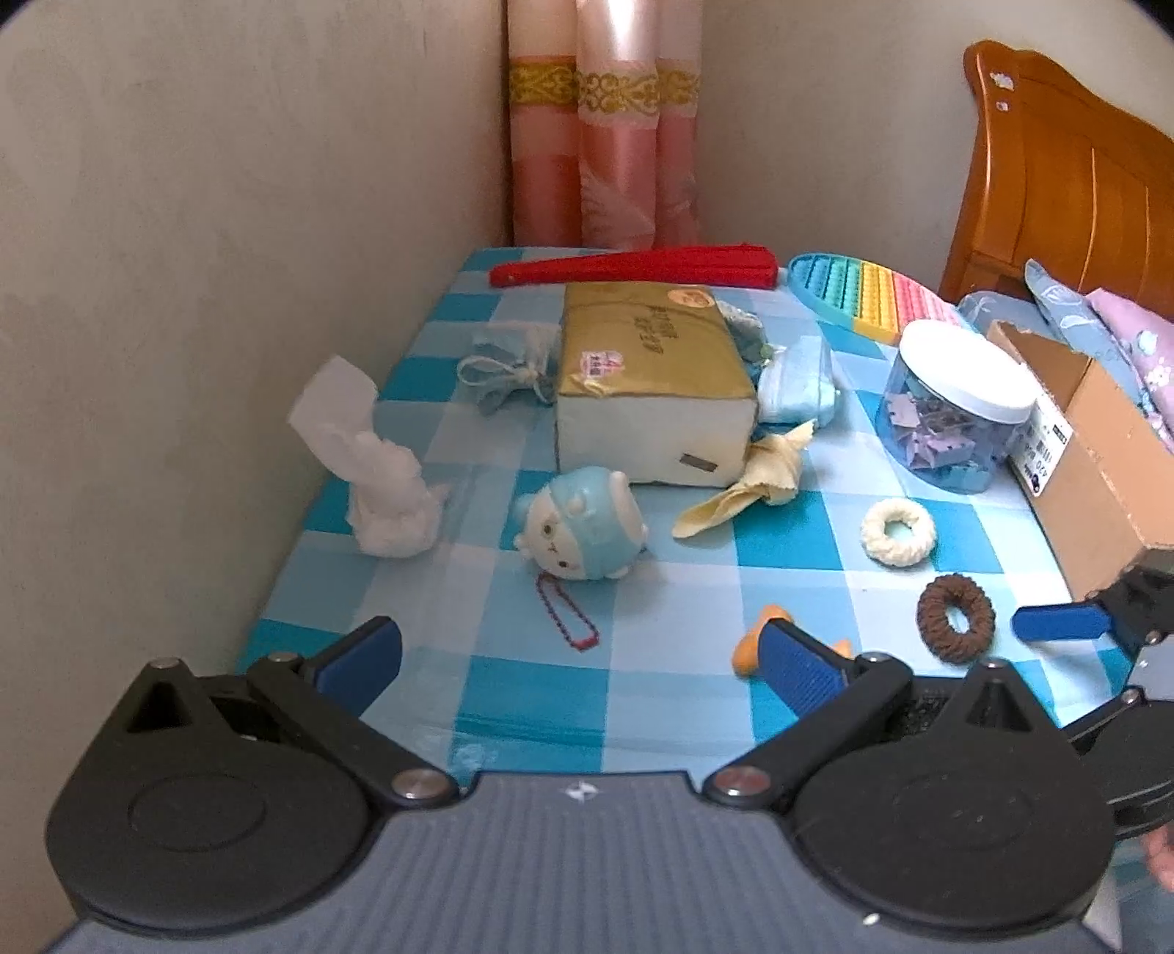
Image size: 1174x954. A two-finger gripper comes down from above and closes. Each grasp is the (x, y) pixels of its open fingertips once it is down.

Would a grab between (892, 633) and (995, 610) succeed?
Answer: Yes

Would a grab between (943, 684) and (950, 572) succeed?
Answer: Yes

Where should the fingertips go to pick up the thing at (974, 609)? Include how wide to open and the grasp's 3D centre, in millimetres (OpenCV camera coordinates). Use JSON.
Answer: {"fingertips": [[905, 580], [993, 669]], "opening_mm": 66, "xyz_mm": [176, 63, 214]}

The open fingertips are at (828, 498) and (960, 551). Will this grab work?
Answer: Yes

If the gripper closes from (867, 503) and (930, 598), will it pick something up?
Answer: No

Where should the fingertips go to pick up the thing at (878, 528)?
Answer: [[839, 529], [943, 544]]

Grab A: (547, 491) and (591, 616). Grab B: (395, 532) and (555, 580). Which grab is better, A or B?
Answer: A

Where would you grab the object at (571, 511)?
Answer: [[492, 545], [671, 535]]

